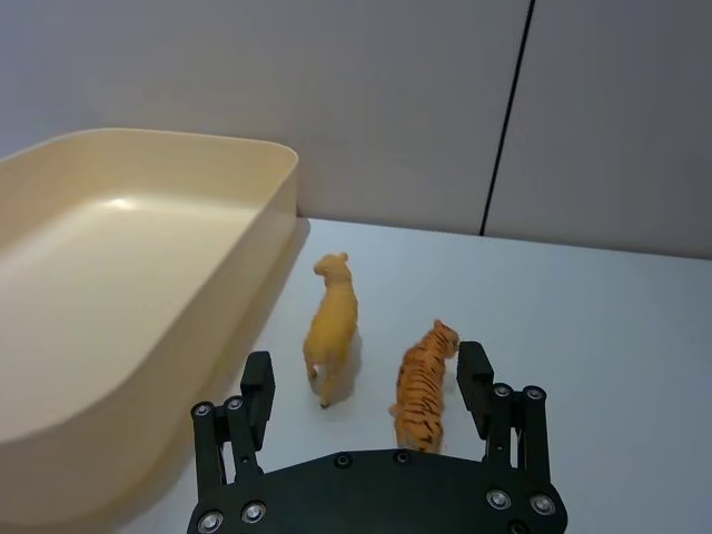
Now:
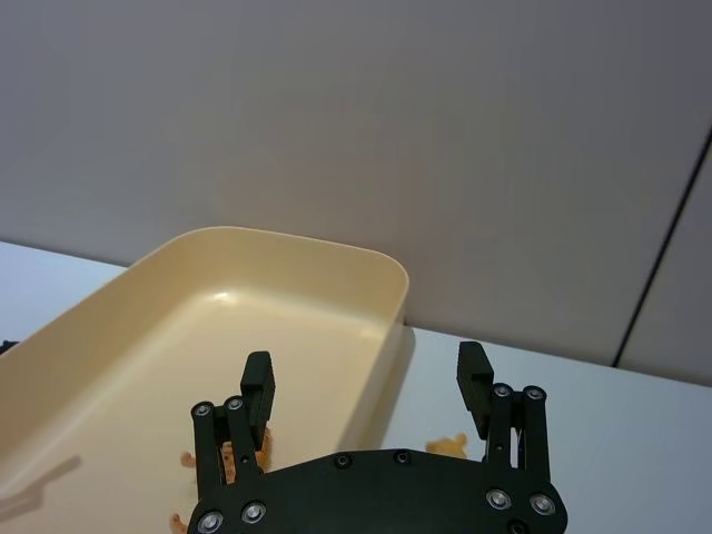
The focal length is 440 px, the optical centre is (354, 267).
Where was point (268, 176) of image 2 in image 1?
[154, 68]
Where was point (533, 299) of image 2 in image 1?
[408, 177]
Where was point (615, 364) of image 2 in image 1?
[482, 232]
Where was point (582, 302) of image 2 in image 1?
[447, 174]
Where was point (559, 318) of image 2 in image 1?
[430, 193]
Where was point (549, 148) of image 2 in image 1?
[406, 23]
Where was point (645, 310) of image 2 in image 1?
[497, 176]
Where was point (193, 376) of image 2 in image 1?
[86, 266]
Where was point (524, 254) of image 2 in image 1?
[396, 131]
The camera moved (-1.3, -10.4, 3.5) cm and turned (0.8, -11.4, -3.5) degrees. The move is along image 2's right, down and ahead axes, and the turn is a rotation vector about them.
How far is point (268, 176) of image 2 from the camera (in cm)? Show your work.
Same point in image 1: (154, 68)
Lens distortion: small
Without the rotation = (154, 68) rotated by (-0.8, 11.4, 3.5) degrees = (264, 79)
Shift in y = 79 - 176 = -97 px
Pixels from centre = 79 - 267 = -188 px
Depth = (focal length * move down - pixels from centre * move ahead) / shift = (440 * (-10.4) - (-188) * 3.5) / (-97) = (-4576 - (-658)) / (-97) = -3918 / (-97) = 40.4 cm
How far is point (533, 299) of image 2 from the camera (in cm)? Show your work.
Same point in image 1: (408, 177)
Lens distortion: small
Without the rotation = (408, 177) rotated by (-0.8, 11.4, 3.5) degrees = (506, 186)
Shift in y = 186 - 299 = -113 px
Pixels from centre = 186 - 267 = -81 px
Depth = (focal length * move down - pixels from centre * move ahead) / shift = (440 * (-10.4) - (-81) * 3.5) / (-113) = (-4576 - (-283.5)) / (-113) = -4292.5 / (-113) = 38.0 cm
